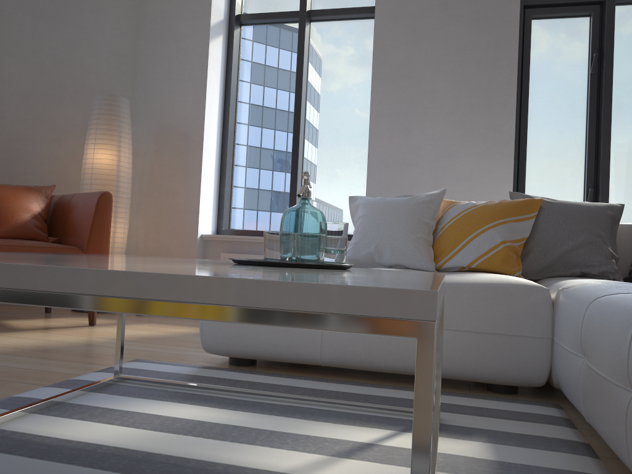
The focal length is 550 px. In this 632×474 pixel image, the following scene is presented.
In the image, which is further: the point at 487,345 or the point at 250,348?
the point at 250,348

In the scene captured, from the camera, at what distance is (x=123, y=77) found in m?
4.41

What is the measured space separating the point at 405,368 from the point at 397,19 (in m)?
2.83

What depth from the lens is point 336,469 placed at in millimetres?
1196

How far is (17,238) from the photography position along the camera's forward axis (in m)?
3.12

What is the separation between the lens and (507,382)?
196 cm

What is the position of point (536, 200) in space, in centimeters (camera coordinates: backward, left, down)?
(-268, -108, -18)

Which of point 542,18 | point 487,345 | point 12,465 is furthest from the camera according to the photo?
point 542,18

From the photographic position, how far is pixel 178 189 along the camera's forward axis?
431cm

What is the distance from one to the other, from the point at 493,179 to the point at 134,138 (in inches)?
110

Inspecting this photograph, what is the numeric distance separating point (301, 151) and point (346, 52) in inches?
35.2

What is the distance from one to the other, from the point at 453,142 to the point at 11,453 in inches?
130

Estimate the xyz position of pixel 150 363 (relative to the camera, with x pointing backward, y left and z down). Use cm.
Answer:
(-218, 66, 51)

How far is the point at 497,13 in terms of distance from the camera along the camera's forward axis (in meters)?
3.79

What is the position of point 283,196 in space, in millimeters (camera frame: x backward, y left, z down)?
(-4588, 272, -339)

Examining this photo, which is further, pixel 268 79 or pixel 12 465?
pixel 268 79

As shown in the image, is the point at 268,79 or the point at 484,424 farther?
the point at 268,79

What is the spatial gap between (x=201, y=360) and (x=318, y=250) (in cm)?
126

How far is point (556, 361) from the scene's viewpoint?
1.83 metres

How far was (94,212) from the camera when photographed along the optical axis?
3.16 m

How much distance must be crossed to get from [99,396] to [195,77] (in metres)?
3.18

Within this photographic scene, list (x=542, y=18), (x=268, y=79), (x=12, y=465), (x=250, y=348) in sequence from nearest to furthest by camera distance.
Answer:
(x=12, y=465)
(x=250, y=348)
(x=542, y=18)
(x=268, y=79)

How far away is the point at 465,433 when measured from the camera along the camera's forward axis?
1.49m
